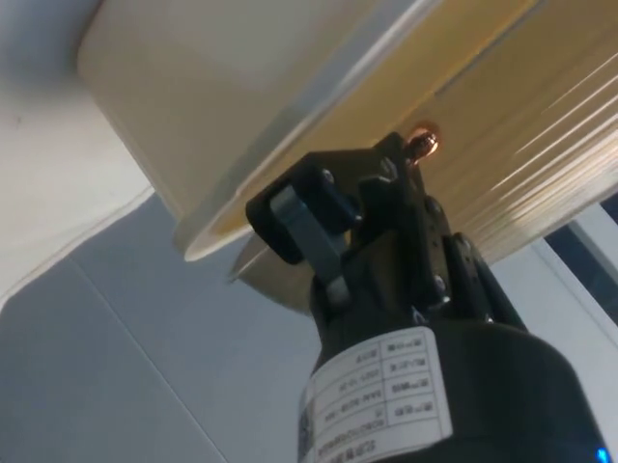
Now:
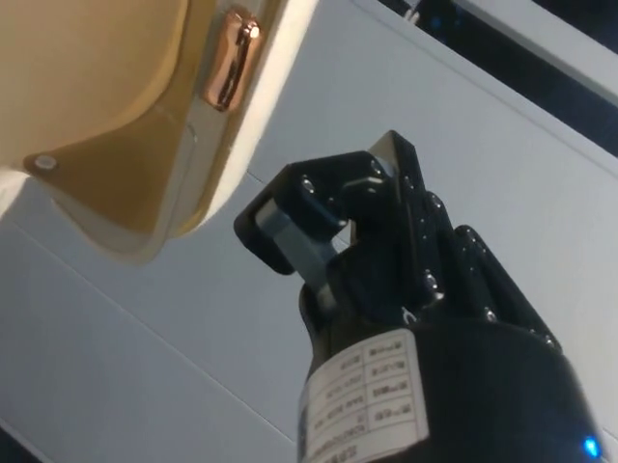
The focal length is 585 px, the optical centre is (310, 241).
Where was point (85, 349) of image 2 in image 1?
[54, 331]
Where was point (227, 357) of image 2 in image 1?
[195, 376]
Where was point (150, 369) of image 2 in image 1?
[114, 368]
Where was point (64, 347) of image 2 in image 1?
[33, 324]
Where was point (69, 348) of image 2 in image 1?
[38, 326]
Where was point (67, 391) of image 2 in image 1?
[22, 367]
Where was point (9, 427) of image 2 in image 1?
out of view
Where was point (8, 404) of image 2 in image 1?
out of view
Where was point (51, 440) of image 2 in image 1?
out of view
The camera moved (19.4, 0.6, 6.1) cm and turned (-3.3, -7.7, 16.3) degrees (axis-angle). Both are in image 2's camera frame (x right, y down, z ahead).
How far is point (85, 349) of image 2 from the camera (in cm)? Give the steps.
Same point in image 1: (54, 331)
Lens distortion: small
With the camera's turn undone = (54, 331) rotated by (3.3, 7.7, -16.3) degrees = (172, 348)
Parallax in x = 172 - 85 = 87 px
Pixels from centre = 172 - 310 = -138 px
Depth = (focal length × move right - pixels from centre × move ahead) / parallax = (585 × 19.4 - (-138) × 6.1) / 87 = (11349 - (-841.8)) / 87 = 12190.8 / 87 = 140.1 cm
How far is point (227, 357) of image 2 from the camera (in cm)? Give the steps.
Same point in image 1: (195, 376)
Lens distortion: small
With the camera's turn undone = (195, 376) rotated by (3.3, 7.7, -16.3) degrees = (311, 355)
Parallax in x = 311 - 227 = 84 px
Pixels from centre = 311 - 310 = 1 px
Depth = (focal length × move right - pixels from centre × move ahead) / parallax = (585 × 19.4 - 1 × 6.1) / 84 = (11349 - 6.1) / 84 = 11342.9 / 84 = 135.0 cm
